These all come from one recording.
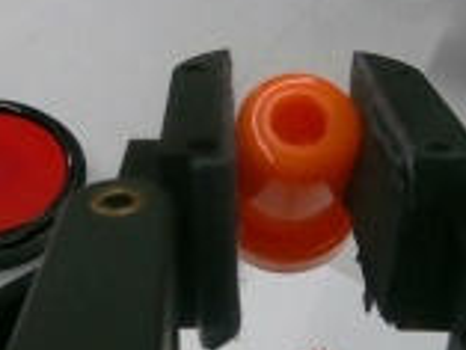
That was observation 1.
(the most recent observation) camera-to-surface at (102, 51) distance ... 287 mm
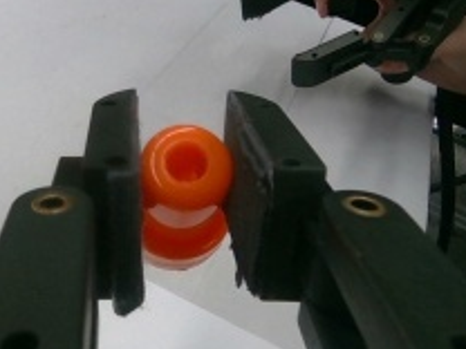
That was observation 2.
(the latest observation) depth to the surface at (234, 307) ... 236 mm
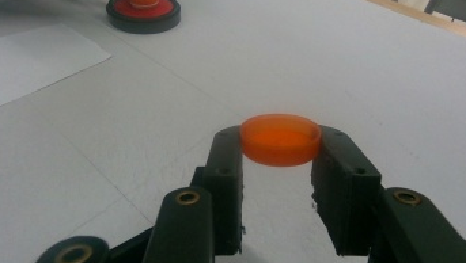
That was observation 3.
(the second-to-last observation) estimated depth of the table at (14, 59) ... 308 mm
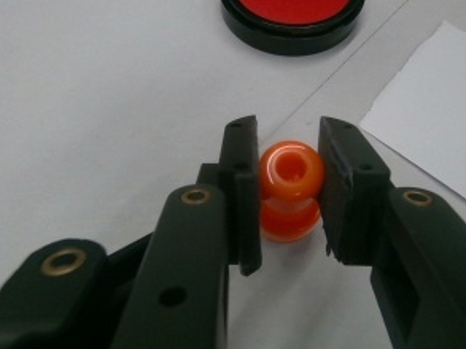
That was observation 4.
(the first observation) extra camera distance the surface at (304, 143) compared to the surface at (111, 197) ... 23 mm
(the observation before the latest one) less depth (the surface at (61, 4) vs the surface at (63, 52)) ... the surface at (63, 52)
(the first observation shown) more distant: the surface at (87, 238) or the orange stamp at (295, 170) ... the orange stamp at (295, 170)
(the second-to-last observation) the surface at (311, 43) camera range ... 289 mm
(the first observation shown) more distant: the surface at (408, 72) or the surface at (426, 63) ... the surface at (426, 63)
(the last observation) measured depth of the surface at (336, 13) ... 148 mm
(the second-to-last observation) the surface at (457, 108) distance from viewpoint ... 232 mm
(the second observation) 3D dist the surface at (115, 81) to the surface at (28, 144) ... 88 mm
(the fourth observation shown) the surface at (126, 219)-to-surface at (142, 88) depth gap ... 24 mm
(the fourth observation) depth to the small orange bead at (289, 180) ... 101 mm
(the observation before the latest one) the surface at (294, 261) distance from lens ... 140 mm
